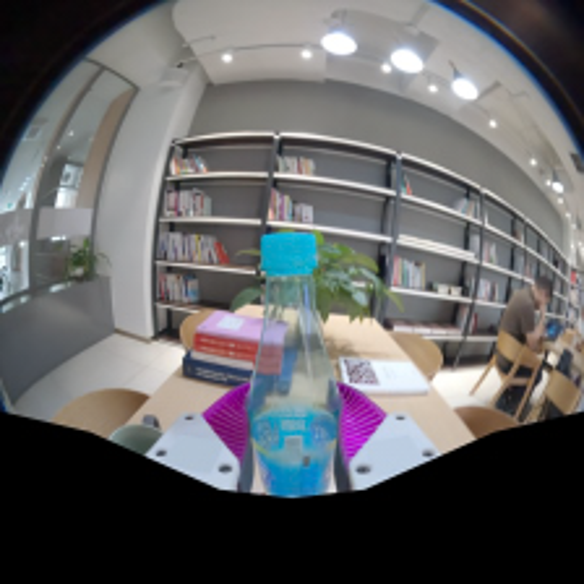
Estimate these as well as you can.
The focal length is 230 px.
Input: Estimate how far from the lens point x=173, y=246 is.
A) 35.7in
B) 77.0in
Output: B
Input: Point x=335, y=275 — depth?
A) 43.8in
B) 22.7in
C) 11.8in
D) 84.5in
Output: B
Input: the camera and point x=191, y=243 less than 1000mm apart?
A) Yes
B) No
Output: B
